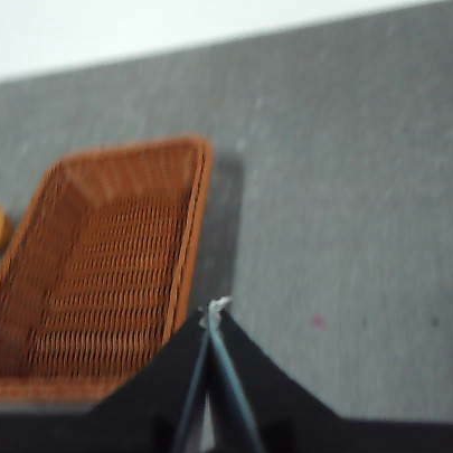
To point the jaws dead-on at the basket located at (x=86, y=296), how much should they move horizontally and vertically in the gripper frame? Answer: left by 12.6 cm, down by 17.5 cm
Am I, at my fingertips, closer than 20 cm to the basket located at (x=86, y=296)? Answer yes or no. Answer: no
